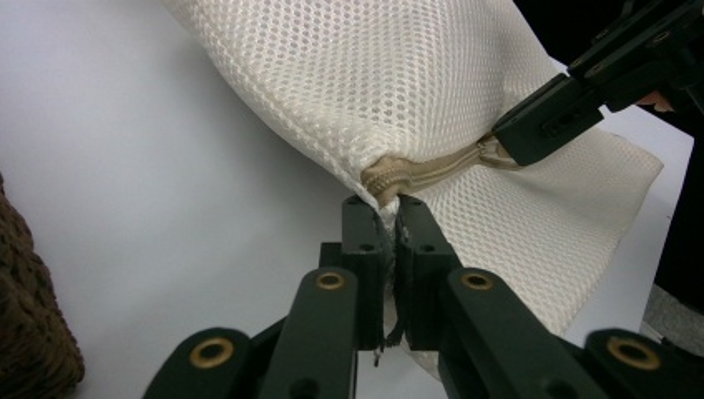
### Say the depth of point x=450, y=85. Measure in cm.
15.3 cm

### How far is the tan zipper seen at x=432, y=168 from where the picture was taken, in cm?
14.7 cm

